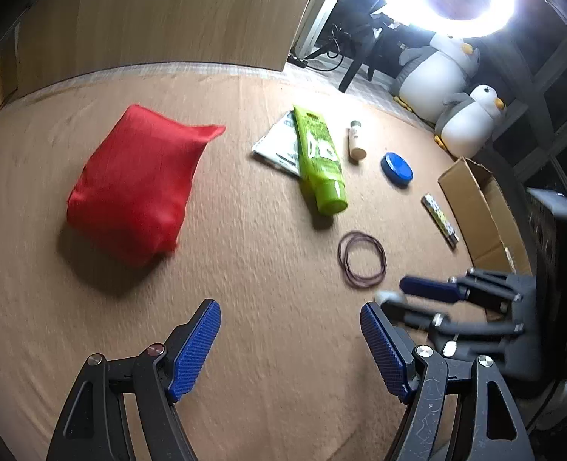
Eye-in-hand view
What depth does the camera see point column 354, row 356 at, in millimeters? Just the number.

168

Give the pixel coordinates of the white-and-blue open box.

White-and-blue open box not found.

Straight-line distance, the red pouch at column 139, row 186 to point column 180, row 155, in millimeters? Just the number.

36

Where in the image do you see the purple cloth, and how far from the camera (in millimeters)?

No purple cloth in this image.

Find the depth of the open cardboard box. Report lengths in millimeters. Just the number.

269

